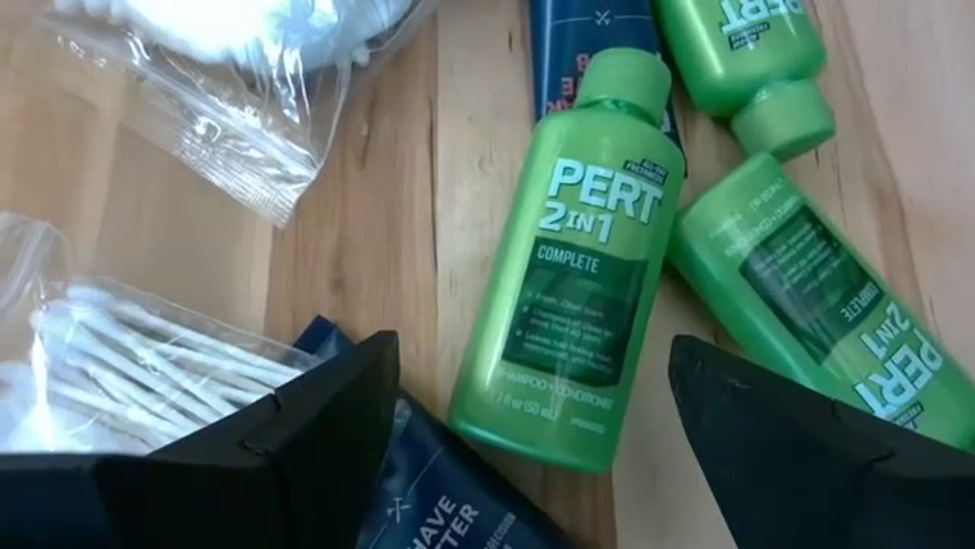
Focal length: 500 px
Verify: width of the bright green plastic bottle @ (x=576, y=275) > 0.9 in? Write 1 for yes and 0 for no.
1
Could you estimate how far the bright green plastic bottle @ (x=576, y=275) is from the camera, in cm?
10.6
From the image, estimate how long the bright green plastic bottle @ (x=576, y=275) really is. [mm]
97
